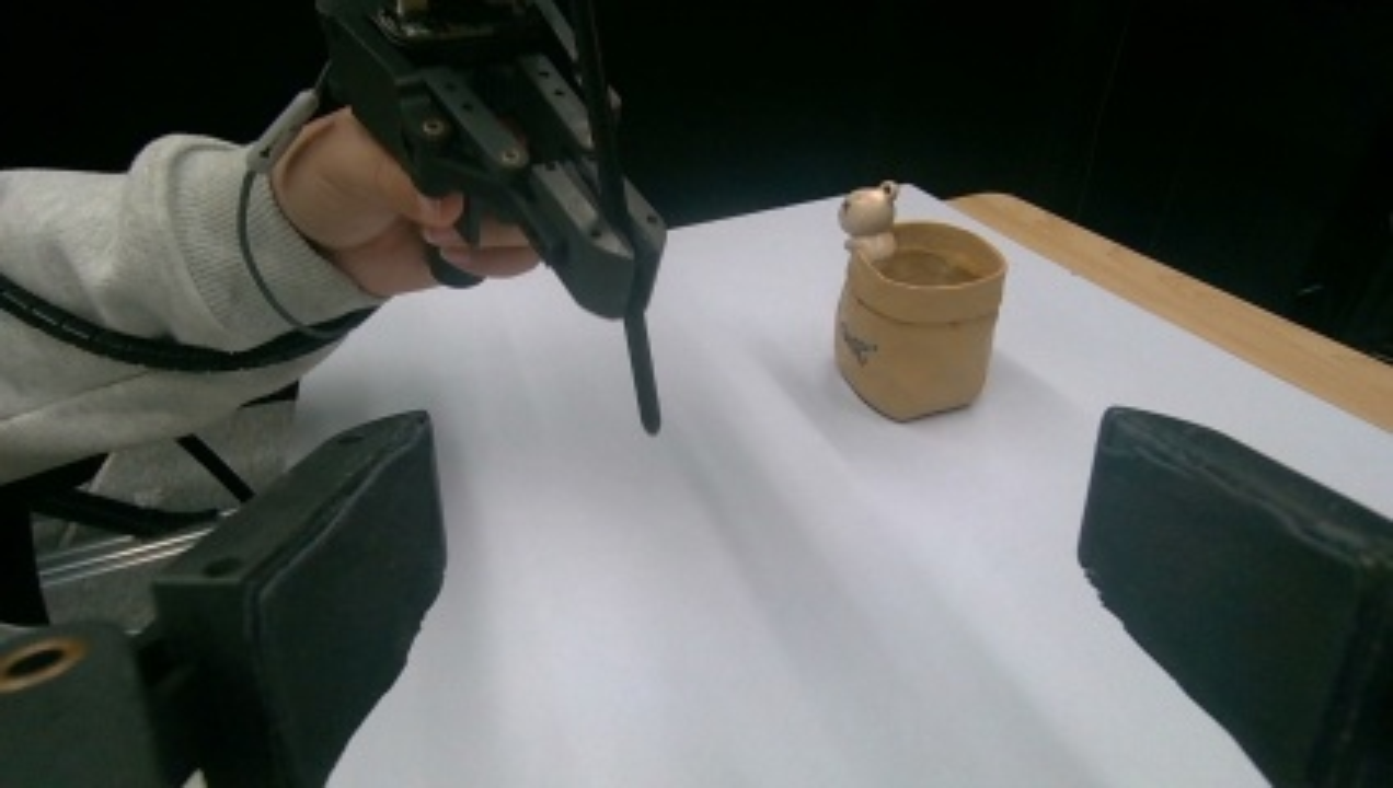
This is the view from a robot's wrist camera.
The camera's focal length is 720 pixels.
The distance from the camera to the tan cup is 13 in.
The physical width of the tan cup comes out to 3 in.
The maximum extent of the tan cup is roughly 4 in.
